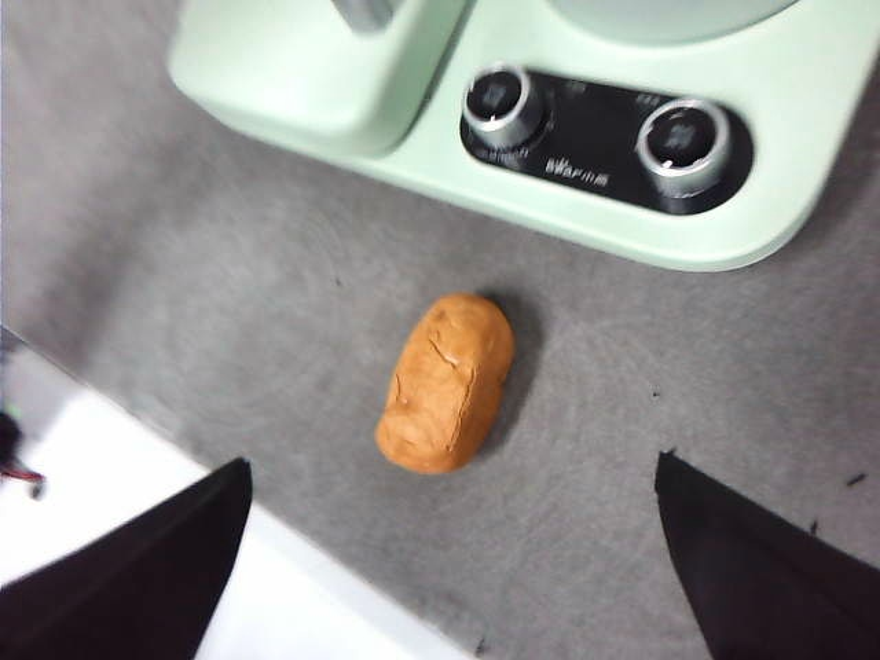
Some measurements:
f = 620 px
Question: narrower than 3 centimeters, the orange-brown potato at (454,365)?
[A] Yes
[B] No
Answer: [B] No

Question: How long is the orange-brown potato at (454,365), measured along its longest visible side?
[A] 9.0 centimeters
[B] 4.3 centimeters
Answer: [A] 9.0 centimeters

